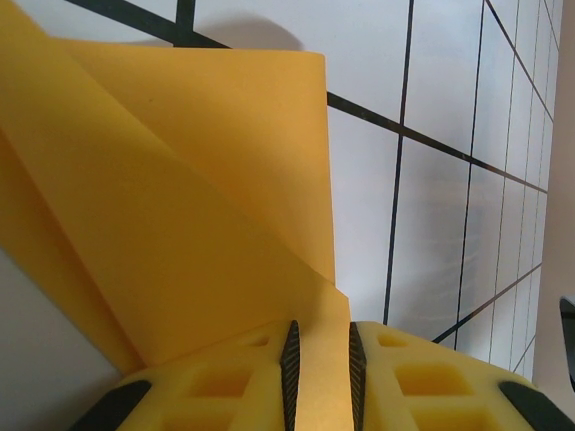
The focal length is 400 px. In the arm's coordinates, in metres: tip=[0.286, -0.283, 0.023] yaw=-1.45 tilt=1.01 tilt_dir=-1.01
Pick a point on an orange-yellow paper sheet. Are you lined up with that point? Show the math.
Orange-yellow paper sheet: pixel (165, 177)
Going straight down, the gripper lands at: (302, 331)
Error right in the picture ≈ -0.034 m
Error up in the picture ≈ 0.039 m
Picture right, in the arm's axes = (cos(yaw), sin(yaw)) = (cos(-1.45), sin(-1.45)) = (0.121, -0.993)
Picture up, in the arm's axes = (-sin(yaw), cos(yaw)) = (0.993, 0.121)
Move = error right × picture right + error up × picture up = -0.034 × (0.121, -0.993) + 0.039 × (0.993, 0.121) = (0.035, 0.038) m
Goal = tip + move = (0.286, -0.283) + (0.035, 0.038) = (0.321, -0.245) m
Distance to move = √(0.035² + 0.038²) = 0.052 m
Lined up (within 0.02 m)? 0.052 ≥ 0.02, so no
